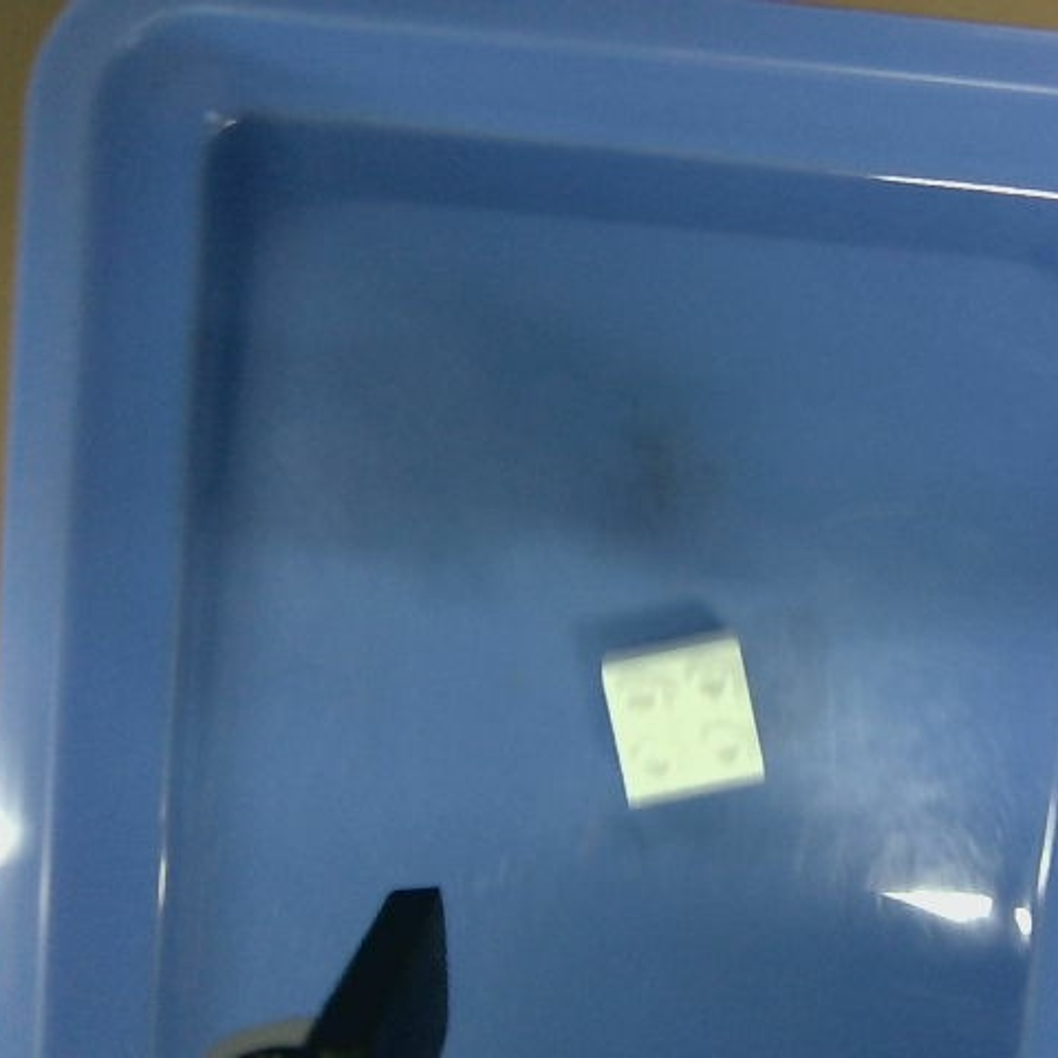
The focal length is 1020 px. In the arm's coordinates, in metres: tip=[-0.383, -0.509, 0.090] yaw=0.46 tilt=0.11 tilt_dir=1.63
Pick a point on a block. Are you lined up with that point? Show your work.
Block: at (684, 717)
Where the gripper would land: (726, 786)
Error right in the image ≈ -0.009 m
Error up in the image ≈ 0.017 m
Image right, in the arm's axes = (cos(yaw), sin(yaw)) = (cos(0.46), sin(0.46)) = (0.896, 0.444)
Image up, in the arm's axes = (-sin(yaw), cos(yaw)) = (-0.444, 0.896)
Move = error right · image right + error up · image up = -0.009 · (0.896, 0.444) + 0.017 · (-0.444, 0.896) = (-0.016, 0.011) m
New position = tip + move = (-0.383, -0.509) + (-0.016, 0.011) = (-0.399, -0.498) m
Length of the move = √((-0.016)² + 0.011²) = 0.019 m
Lined up (within 0.02 m)? 0.019 < 0.02, so yes
